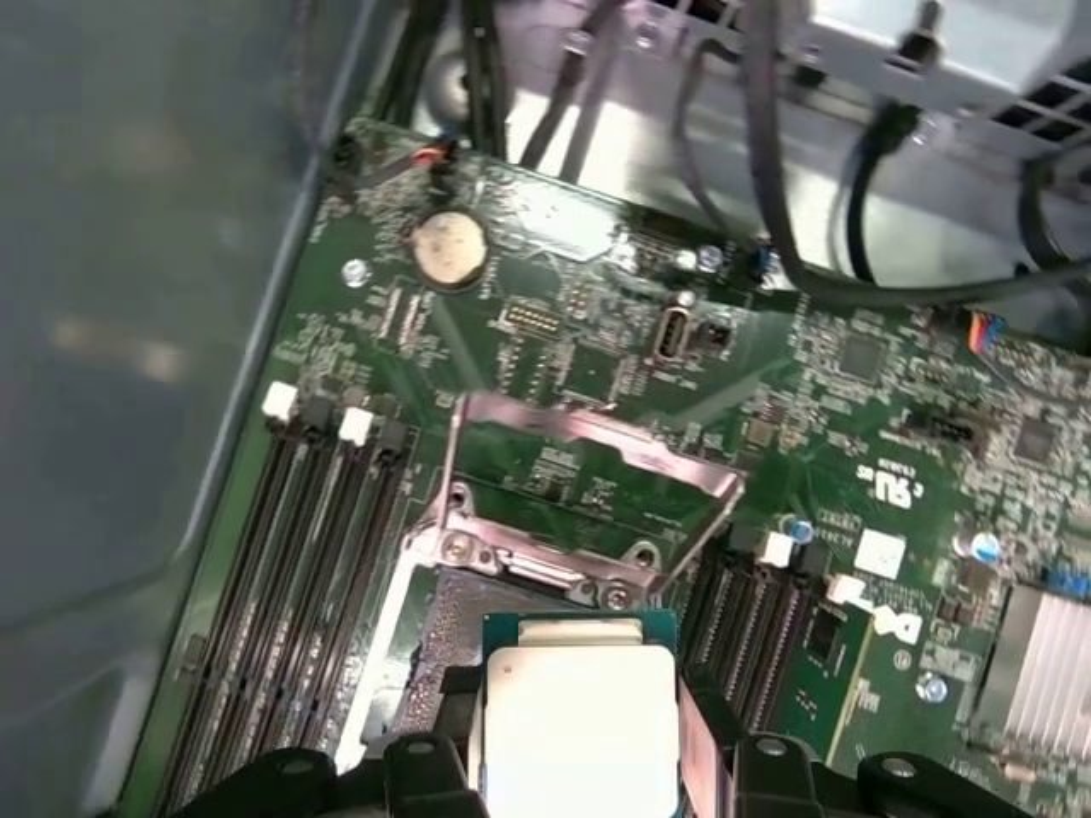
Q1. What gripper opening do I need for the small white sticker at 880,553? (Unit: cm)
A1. I'd put it at 1.4 cm.

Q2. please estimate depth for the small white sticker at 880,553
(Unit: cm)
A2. The camera is 19.6 cm from the small white sticker at 880,553.

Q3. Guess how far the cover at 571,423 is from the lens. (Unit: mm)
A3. 193 mm from the camera.

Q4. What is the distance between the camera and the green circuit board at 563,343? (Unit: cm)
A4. Looks like 19.3 cm.

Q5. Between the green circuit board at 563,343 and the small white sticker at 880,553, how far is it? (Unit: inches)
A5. Around 4.4 in.

